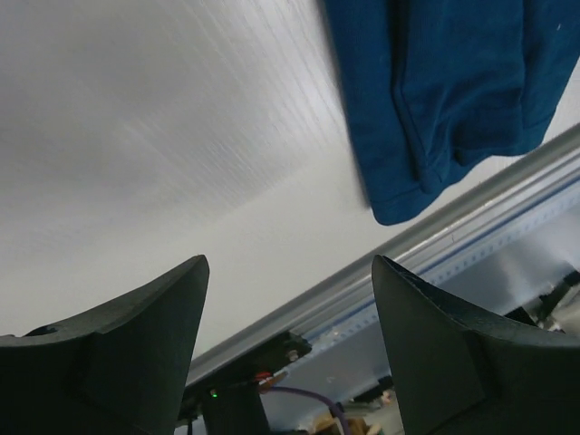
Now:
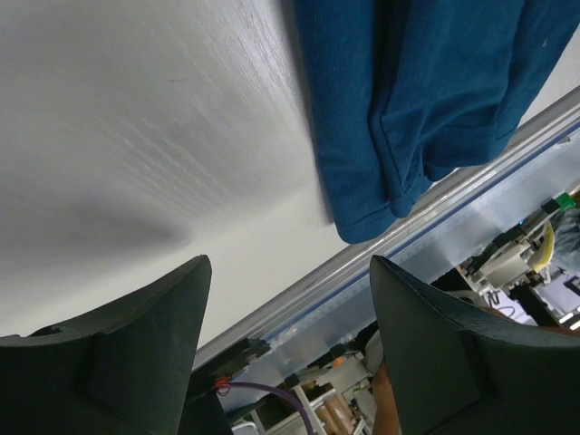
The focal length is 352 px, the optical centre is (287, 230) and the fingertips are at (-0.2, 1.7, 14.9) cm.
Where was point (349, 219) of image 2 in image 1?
[382, 196]
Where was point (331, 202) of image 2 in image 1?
[364, 178]
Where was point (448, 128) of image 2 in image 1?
[473, 110]
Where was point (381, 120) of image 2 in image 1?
[402, 90]
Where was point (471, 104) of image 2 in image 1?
[491, 83]
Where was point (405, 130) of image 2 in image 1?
[426, 103]
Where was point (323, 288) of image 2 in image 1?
[364, 290]
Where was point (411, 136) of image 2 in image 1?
[432, 108]
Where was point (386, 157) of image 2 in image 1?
[409, 127]
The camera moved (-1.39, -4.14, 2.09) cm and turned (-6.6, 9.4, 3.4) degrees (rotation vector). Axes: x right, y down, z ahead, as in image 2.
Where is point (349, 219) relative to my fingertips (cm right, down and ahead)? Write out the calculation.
Match in image 1: (382, 196)
Lens distortion: small
Without the rotation = (382, 196) rotated by (6.6, -9.4, -3.4) degrees = (320, 152)
Parallax in y = 152 - 219 = -67 px
Pixels from centre = 152 - 230 = -78 px
Depth = (focal length × move down - pixels from centre × move ahead) / parallax = (352 × (-4.14) - (-78) × 2.09) / (-67) = (-1457.28 - (-163.02)) / (-67) = -1294.26 / (-67) = 19.3 cm
Right of the camera = (x - centre x) × depth / focal length = (349 - 287) × 19.3 / 352 = 3.4 cm
Down from the camera = (y - centre y) × depth / focal length = (219 - 230) × 19.3 / 352 = -0.6 cm
From the fingertips = (right, down, depth) - fingertips = (3.4, -0.6, 19.3) - (-0.2, 1.7, 14.9) = (3.6, -2.3, 4.4) cm
Between the fingers? no
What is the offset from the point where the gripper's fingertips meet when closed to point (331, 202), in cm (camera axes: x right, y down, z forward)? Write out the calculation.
Match in image 1: (364, 178)
Lens distortion: small
Without the rotation = (364, 178) rotated by (6.6, -9.4, -3.4) degrees = (302, 134)
Parallax in y = 134 - 202 = -68 px
Pixels from centre = 134 - 230 = -96 px
Depth = (focal length × move down - pixels from centre × move ahead) / parallax = (352 × (-4.14) - (-96) × 2.09) / (-68) = (-1457.28 - (-200.64)) / (-68) = -1256.64 / (-68) = 18.5 cm
Right of the camera = (x - centre x) × depth / focal length = (331 - 287) × 18.5 / 352 = 2.3 cm
Down from the camera = (y - centre y) × depth / focal length = (202 - 230) × 18.5 / 352 = -1.5 cm
From the fingertips = (right, down, depth) - fingertips = (2.3, -1.5, 18.5) - (-0.2, 1.7, 14.9) = (2.5, -3.2, 3.6) cm
Between the fingers? no
